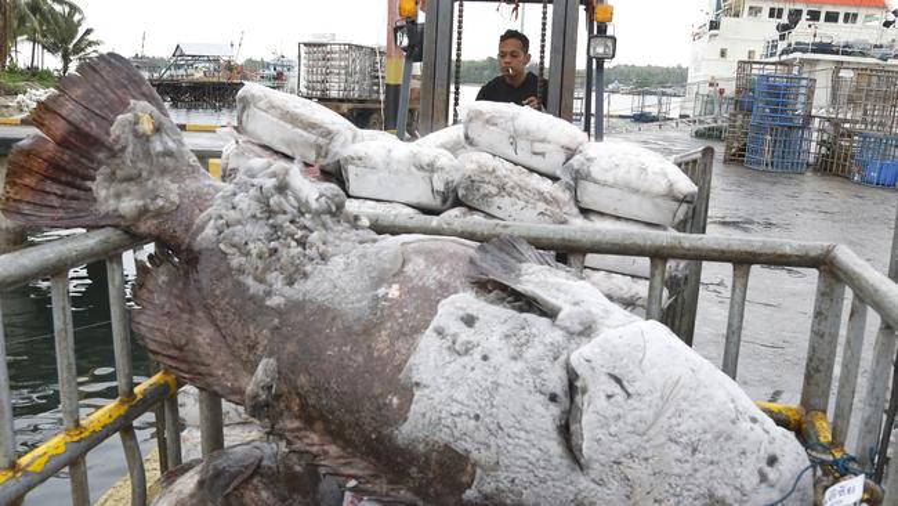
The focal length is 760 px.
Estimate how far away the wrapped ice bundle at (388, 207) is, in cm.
332.6
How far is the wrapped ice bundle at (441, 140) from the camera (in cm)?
392.6
